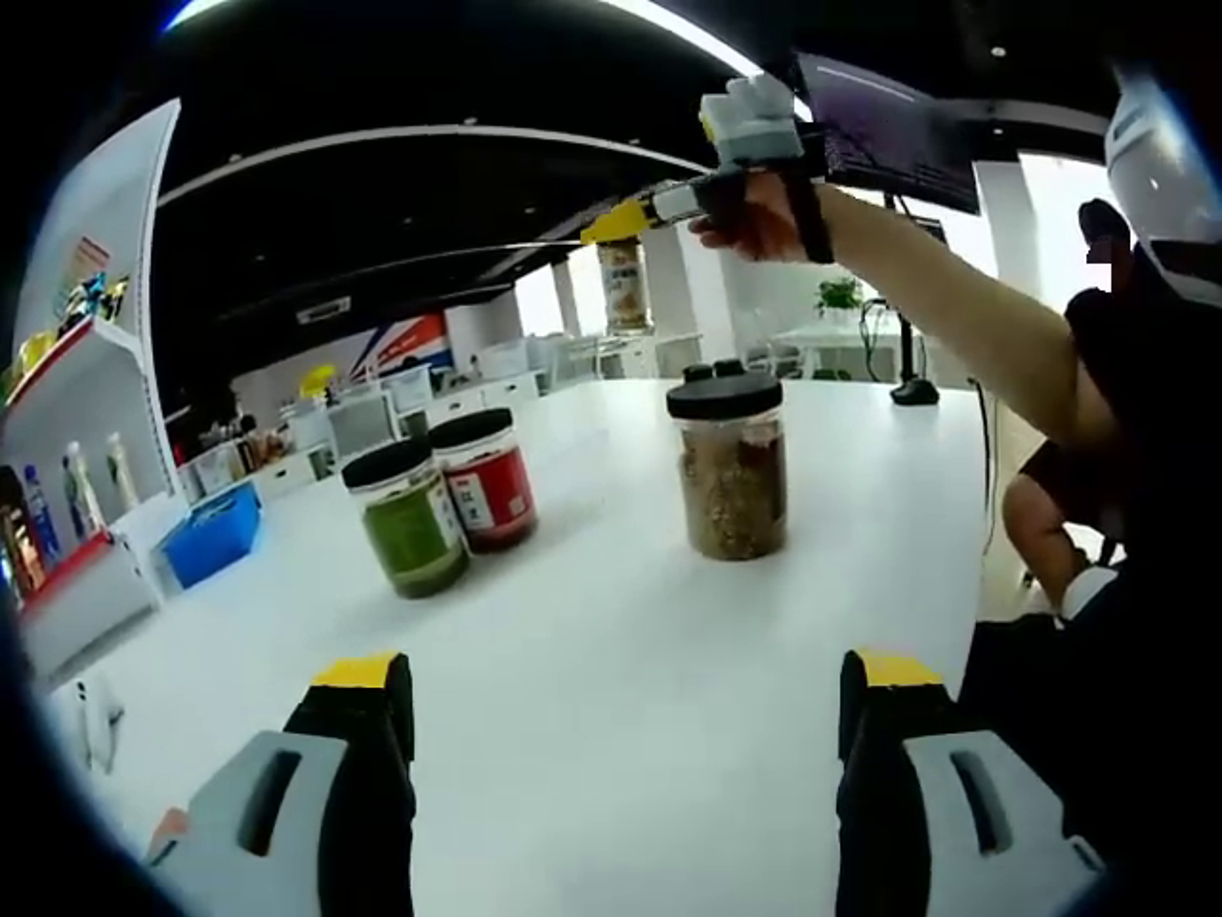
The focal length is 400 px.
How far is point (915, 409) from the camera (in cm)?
52.4
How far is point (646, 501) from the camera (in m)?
0.415
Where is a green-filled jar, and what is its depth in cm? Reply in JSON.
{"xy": [413, 530], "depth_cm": 29.0}
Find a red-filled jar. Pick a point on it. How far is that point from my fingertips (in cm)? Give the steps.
Where the fingertips would meet: at (617, 621), depth ≈ 12.4 cm
Red-filled jar: at (478, 449), depth ≈ 33.4 cm
Forward = object depth - fingertip depth = 33.4 - 12.4 = 21.0 cm
Right of the fingertips ≈ -12.5 cm
Down from the fingertips ≈ -6.4 cm
Distance = sqrt(forward^2 + right^2 + down^2) = sqrt(21.0^2 + (-12.5)^2 + (-6.4)^2) = 25.3 cm
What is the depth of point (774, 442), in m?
0.261
